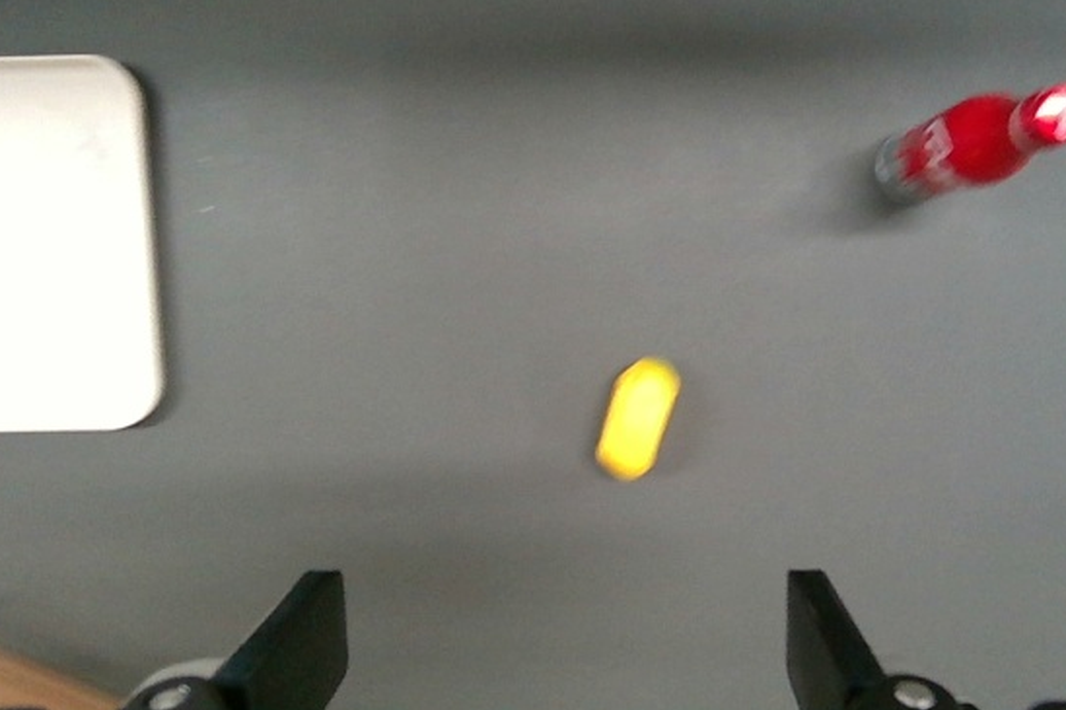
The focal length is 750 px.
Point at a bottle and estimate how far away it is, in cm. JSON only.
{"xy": [987, 137], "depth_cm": 39.4}
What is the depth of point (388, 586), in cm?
55.3
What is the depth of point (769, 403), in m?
0.54
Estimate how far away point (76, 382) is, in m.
0.54
